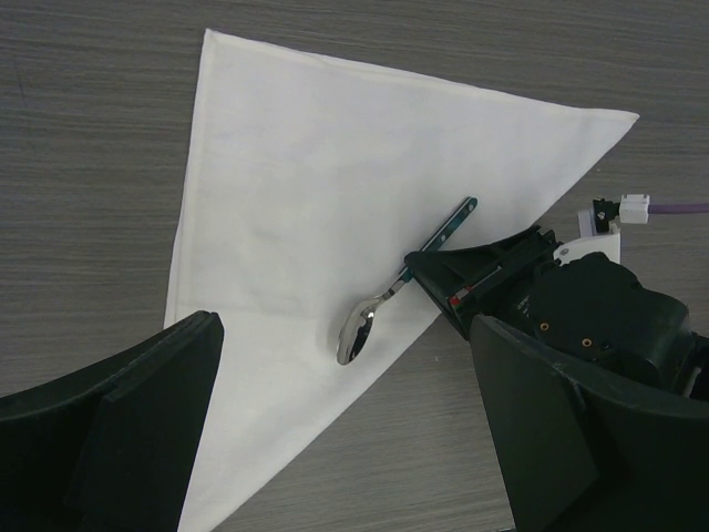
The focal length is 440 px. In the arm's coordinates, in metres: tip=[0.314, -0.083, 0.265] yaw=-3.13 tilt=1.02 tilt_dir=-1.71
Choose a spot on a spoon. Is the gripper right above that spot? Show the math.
Spoon: pixel (355, 333)
Going straight down, the gripper lands at: (280, 322)
Gap right in the picture ≈ 0.065 m
Gap up in the picture ≈ -0.010 m
Picture right, in the arm's axes = (cos(yaw), sin(yaw)) = (cos(-3.13), sin(-3.13)) = (-1.000, -0.012)
Picture up, in the arm's axes = (-sin(yaw), cos(yaw)) = (0.012, -1.000)
Move = gap right × picture right + gap up × picture up = 0.065 × (-1.000, -0.012) + (-0.010) × (0.012, -1.000) = (-0.065, 0.009) m
Goal = tip + move = (0.314, -0.083) + (-0.065, 0.009) = (0.249, -0.074) m
Distance to move = √((-0.065)² + 0.009²) = 0.066 m
Lined up (within 0.02 m)? 0.066 ≥ 0.02, so no
